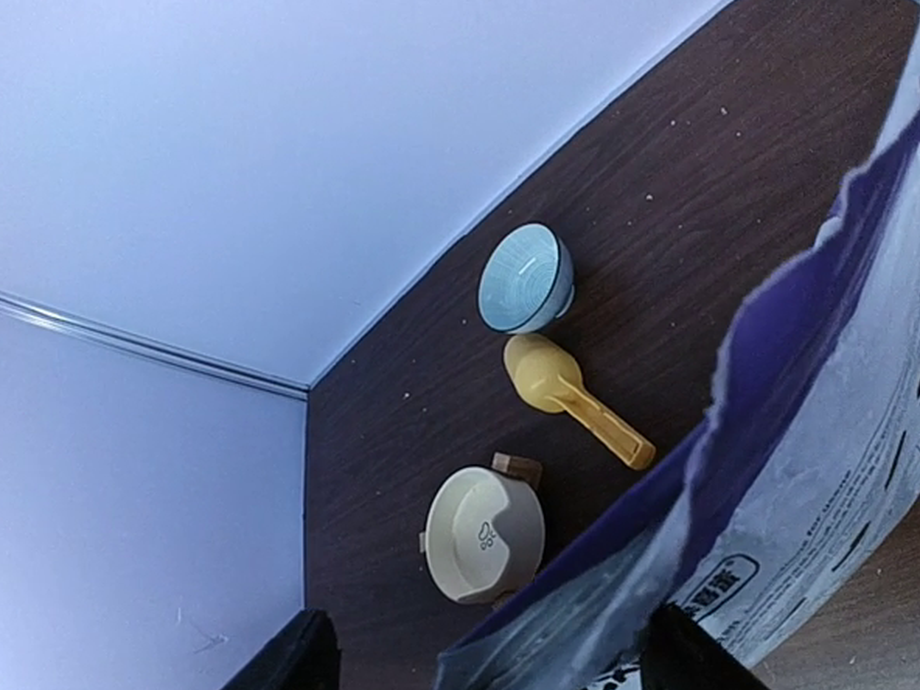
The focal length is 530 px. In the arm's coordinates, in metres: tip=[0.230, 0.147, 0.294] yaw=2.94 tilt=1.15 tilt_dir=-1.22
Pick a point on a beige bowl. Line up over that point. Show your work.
Beige bowl: pixel (457, 538)
Where the gripper would land: (839, 574)
Offset right in the image ≈ -0.343 m
Offset up in the image ≈ 0.076 m
Image right, in the arm's axes = (cos(yaw), sin(yaw)) = (cos(2.94), sin(2.94)) = (-0.980, 0.200)
Image up, in the arm's axes = (-sin(yaw), cos(yaw)) = (-0.200, -0.980)
Move = offset right × image right + offset up × image up = -0.343 × (-0.980, 0.200) + 0.076 × (-0.200, -0.980) = (0.321, -0.143) m
Target = tip + move = (0.230, 0.147) + (0.321, -0.143) = (0.551, 0.004) m
Length of the move = √(0.321² + (-0.143)²) = 0.351 m
Lined up to begin with (within 0.02 m)? 0.351 ≥ 0.02, so no
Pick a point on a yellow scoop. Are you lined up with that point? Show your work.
Yellow scoop: pixel (546, 375)
Where the gripper would land: (839, 574)
Offset right in the image ≈ -0.207 m
Offset up in the image ≈ 0.205 m
Image right, in the arm's axes = (cos(yaw), sin(yaw)) = (cos(2.94), sin(2.94)) = (-0.980, 0.200)
Image up, in the arm's axes = (-sin(yaw), cos(yaw)) = (-0.200, -0.980)
Move = offset right × image right + offset up × image up = -0.207 × (-0.980, 0.200) + 0.205 × (-0.200, -0.980) = (0.162, -0.242) m
Target = tip + move = (0.230, 0.147) + (0.162, -0.242) = (0.392, -0.095) m
Length of the move = √(0.162² + (-0.242)²) = 0.291 m
Lined up (within 0.02 m)? 0.291 ≥ 0.02, so no
